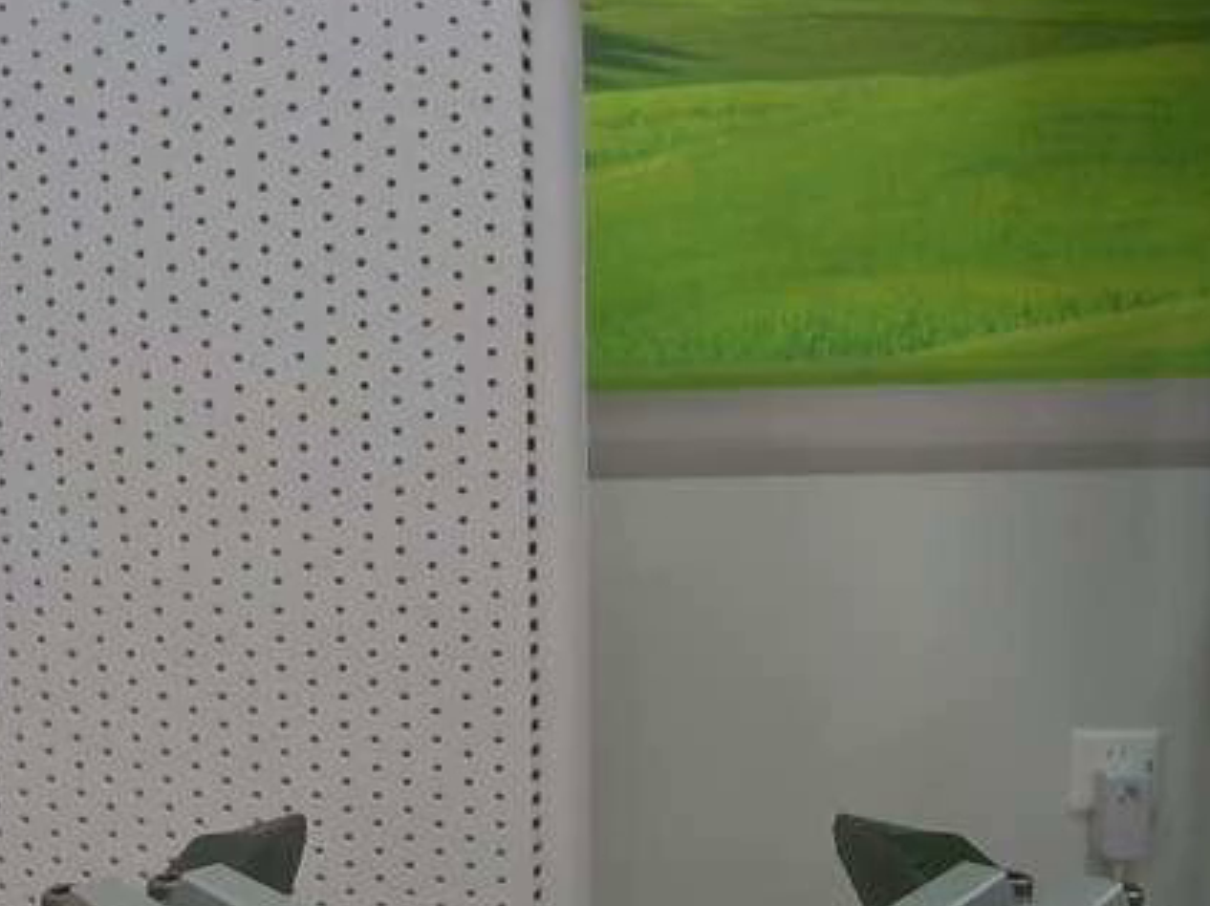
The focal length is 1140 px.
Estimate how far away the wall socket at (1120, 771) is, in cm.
105.0
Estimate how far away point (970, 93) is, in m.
1.032
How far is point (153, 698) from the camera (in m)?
0.619
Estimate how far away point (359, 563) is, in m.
0.602
